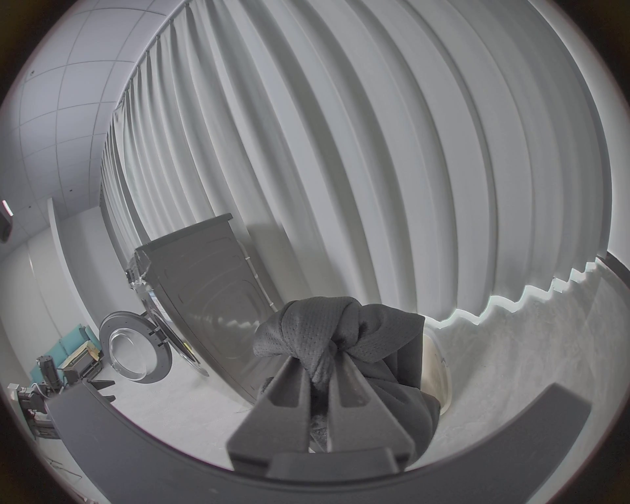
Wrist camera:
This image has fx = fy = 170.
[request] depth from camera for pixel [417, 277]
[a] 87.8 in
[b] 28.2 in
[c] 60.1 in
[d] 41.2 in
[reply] [b] 28.2 in
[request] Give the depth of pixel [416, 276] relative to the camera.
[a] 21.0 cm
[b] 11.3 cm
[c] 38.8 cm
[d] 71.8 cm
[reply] [d] 71.8 cm
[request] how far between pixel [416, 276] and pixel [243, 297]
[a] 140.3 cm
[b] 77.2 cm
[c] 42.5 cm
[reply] [b] 77.2 cm
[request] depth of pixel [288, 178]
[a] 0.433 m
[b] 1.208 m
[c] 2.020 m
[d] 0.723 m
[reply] [d] 0.723 m
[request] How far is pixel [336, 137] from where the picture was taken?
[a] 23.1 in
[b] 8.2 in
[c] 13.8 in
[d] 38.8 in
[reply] [a] 23.1 in
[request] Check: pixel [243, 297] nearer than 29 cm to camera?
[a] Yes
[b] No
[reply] [b] No
